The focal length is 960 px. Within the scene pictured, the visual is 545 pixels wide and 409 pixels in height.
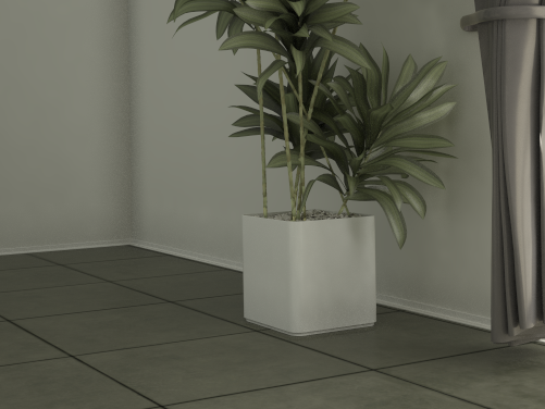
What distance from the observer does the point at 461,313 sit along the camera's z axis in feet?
10.5

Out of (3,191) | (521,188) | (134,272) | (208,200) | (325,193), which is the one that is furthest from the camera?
(3,191)

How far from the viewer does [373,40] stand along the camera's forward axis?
349 cm

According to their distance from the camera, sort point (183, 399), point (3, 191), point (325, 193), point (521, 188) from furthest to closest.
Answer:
1. point (3, 191)
2. point (325, 193)
3. point (521, 188)
4. point (183, 399)

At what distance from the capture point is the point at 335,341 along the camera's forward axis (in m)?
2.92

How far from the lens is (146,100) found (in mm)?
5158

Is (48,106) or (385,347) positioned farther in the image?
(48,106)

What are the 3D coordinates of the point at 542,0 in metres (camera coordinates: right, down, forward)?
(0.70, -0.53, 2.52)

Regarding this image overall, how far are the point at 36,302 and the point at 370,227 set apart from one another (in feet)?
4.36

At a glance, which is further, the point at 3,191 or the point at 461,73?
the point at 3,191

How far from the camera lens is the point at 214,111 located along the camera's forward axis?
452 centimetres

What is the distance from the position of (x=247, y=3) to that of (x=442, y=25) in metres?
0.80

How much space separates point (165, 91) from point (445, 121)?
2.10m

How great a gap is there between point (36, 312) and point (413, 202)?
4.53ft

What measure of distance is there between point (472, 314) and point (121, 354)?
1144 millimetres

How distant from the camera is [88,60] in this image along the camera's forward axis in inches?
205

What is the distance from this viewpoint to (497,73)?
2.53m

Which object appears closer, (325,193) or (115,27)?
(325,193)

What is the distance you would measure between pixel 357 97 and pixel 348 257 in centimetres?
50

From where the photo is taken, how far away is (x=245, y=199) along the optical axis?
14.2 ft

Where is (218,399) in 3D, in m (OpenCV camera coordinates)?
(-0.13, 0.46, 2.30)

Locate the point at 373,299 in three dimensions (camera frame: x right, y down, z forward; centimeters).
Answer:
(32, 30, 312)

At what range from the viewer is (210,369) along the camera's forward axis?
102 inches
